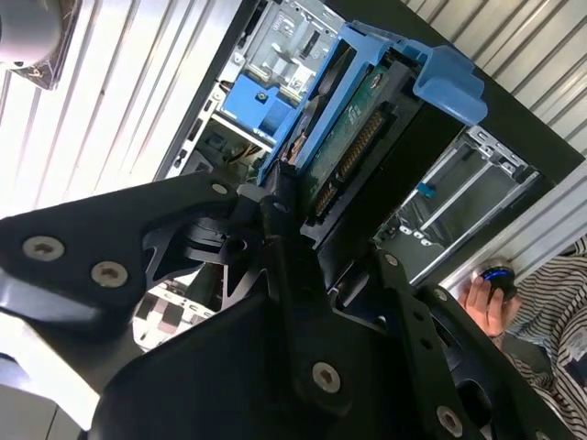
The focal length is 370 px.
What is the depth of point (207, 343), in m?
0.067
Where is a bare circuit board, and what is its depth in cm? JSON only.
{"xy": [361, 119], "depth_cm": 12.0}
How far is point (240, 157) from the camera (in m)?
0.518
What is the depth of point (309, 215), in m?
0.132
